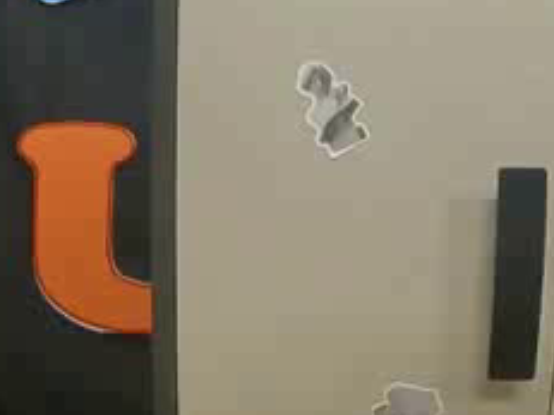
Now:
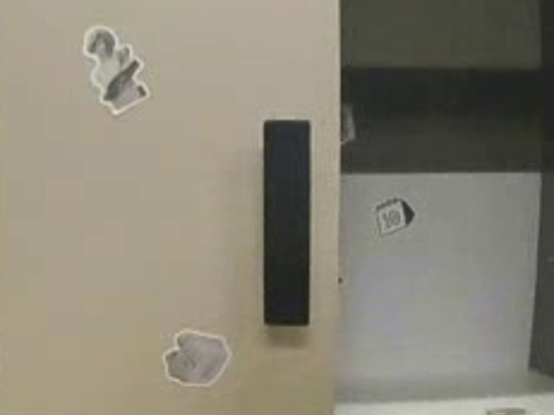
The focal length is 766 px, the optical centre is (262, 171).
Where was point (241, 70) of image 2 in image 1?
[466, 111]
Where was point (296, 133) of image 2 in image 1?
[531, 181]
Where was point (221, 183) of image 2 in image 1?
[447, 231]
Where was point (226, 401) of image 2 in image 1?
out of view
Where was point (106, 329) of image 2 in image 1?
[311, 382]
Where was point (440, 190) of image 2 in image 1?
out of view
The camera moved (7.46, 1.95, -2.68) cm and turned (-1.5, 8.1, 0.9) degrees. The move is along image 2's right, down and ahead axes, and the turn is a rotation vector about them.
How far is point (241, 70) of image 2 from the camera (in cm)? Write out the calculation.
Match in image 1: (466, 111)
Lens distortion: too large to triangulate
Depth by eye: about 50.7 cm
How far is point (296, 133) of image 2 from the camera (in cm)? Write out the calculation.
Match in image 1: (531, 181)
Lens distortion: too large to triangulate
Depth by eye: about 49.1 cm
